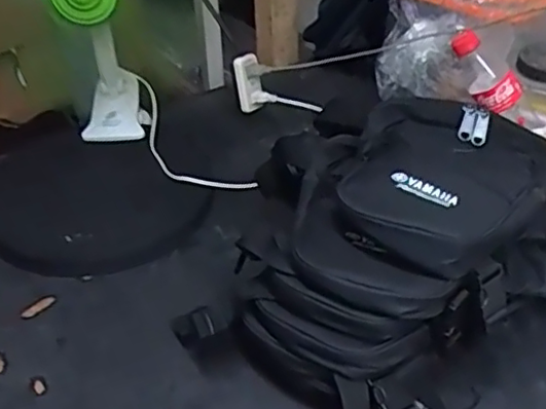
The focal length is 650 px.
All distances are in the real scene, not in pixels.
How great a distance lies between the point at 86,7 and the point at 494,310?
1.902ft

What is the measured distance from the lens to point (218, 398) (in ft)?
1.97

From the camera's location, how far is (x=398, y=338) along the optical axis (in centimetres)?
53.1

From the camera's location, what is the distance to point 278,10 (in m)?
1.30

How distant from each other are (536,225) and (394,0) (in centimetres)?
44.9

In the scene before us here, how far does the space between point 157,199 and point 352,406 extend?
396 millimetres

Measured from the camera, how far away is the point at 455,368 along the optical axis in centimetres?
60.5

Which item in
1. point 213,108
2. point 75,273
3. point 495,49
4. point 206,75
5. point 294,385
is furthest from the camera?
point 206,75

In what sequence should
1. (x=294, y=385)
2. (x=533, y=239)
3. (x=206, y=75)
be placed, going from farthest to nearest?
(x=206, y=75) > (x=533, y=239) > (x=294, y=385)

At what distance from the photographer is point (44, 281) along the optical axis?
72.9 centimetres

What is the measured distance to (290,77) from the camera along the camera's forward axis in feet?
3.25

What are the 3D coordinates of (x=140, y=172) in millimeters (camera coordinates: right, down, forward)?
(-177, -43, 873)

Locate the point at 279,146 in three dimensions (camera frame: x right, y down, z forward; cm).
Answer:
(0.8, -7.4, 83.0)

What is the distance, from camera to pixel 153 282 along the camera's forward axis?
0.76m

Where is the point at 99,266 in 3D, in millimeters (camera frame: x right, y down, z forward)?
(-198, 71, 742)

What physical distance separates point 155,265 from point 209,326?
184 mm

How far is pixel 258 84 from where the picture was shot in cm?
96.4

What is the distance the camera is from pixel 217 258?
2.525 ft

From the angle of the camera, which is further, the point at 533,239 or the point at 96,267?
the point at 96,267

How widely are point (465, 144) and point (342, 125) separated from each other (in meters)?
0.19

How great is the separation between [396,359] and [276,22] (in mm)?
938

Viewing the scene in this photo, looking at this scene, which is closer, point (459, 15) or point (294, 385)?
point (294, 385)

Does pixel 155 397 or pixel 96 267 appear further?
pixel 96 267
